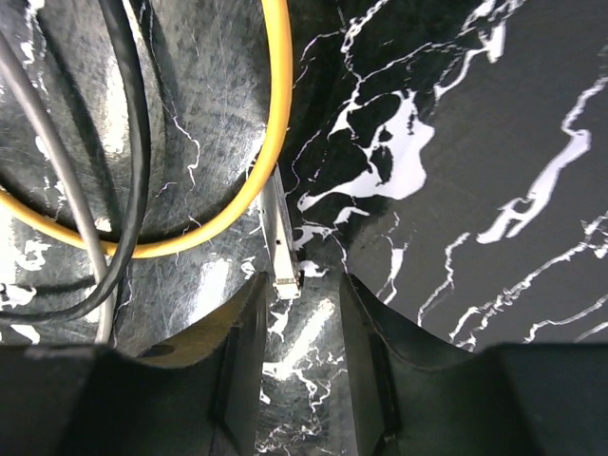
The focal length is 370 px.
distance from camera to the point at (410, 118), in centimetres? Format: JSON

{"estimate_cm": 12}

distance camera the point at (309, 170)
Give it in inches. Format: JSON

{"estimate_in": 5}

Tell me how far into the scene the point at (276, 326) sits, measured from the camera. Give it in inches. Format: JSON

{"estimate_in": 7}

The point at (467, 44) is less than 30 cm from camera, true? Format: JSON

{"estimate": true}

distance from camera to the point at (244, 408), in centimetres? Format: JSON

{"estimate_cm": 9}

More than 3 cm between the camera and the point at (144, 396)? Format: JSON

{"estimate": true}

